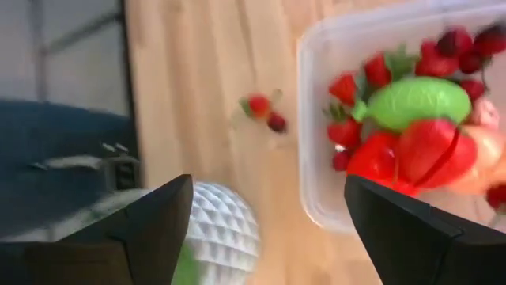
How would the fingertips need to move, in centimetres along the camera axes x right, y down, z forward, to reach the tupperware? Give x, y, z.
9.0, -12.9, 16.5
